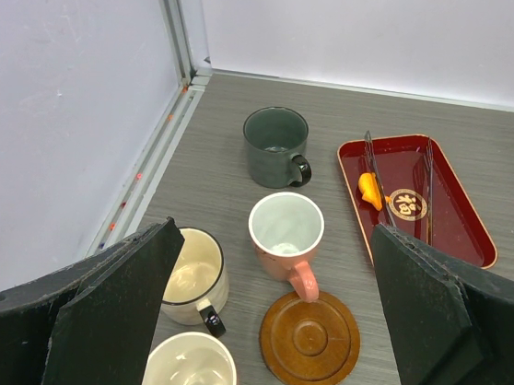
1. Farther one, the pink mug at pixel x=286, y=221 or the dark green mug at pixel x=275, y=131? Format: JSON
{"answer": "dark green mug"}
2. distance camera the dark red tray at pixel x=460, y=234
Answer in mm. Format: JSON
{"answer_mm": 496}
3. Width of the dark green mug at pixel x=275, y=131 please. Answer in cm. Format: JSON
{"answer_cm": 7.8}
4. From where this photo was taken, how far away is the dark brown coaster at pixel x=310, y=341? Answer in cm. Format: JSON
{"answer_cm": 39.7}
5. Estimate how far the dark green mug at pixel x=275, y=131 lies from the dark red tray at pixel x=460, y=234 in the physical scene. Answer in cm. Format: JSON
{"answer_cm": 29.9}
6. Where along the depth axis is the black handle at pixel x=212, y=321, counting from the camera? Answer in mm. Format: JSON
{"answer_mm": 354}
